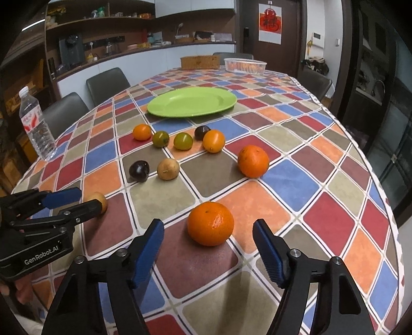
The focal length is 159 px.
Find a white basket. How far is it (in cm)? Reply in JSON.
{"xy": [245, 65], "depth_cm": 70.9}
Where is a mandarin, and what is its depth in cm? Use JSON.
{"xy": [210, 223], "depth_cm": 12.0}
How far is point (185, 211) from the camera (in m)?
0.163
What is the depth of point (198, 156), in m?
0.223
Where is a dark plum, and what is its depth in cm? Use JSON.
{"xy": [138, 171], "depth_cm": 18.3}
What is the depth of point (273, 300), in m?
0.096
